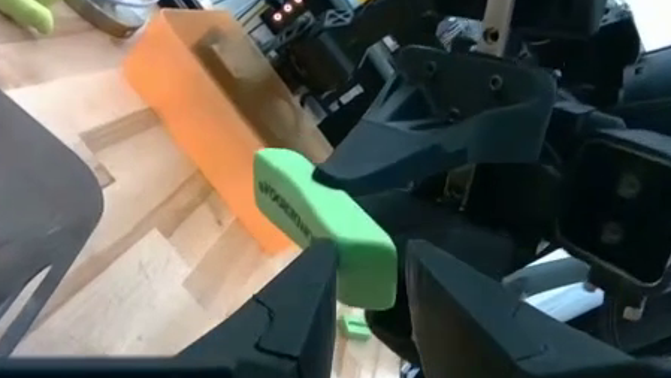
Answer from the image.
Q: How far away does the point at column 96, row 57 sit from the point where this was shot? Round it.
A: The point at column 96, row 57 sits about 41 cm away.
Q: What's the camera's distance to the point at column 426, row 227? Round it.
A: Depth: 17 cm.
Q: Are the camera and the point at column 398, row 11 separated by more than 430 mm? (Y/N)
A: Y.
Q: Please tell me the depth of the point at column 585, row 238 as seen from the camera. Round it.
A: 18 cm from the camera.
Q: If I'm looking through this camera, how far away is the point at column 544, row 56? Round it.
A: Approximately 26 cm.
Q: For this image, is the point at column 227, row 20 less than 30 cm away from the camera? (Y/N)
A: N.
